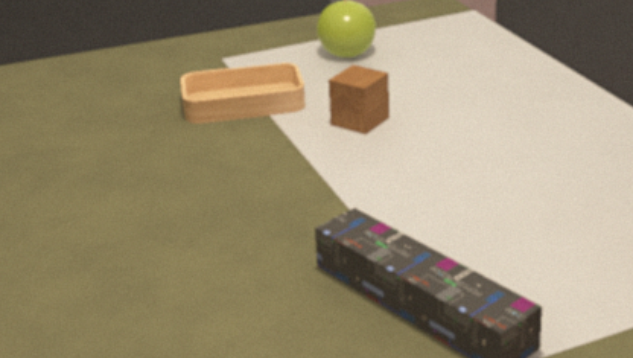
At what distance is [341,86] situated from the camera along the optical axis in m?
1.091

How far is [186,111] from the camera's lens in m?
1.147

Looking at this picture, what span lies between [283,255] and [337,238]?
2.91 inches

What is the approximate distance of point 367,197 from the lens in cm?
98.8

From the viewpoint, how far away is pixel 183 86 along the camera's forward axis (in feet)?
3.840

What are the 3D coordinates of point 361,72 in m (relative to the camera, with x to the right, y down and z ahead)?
(0.048, -0.114, 1.111)

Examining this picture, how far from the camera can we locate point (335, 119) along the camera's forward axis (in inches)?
43.96

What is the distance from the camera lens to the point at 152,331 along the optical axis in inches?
32.57

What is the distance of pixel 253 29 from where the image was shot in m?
1.389

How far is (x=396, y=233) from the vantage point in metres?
0.855

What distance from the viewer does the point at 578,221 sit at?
92.9 centimetres

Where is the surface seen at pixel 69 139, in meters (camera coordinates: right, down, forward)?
(-0.265, -0.043, 1.130)

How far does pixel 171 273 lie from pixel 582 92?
0.530m

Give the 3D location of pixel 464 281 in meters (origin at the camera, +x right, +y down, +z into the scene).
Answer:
(0.112, 0.077, 0.792)
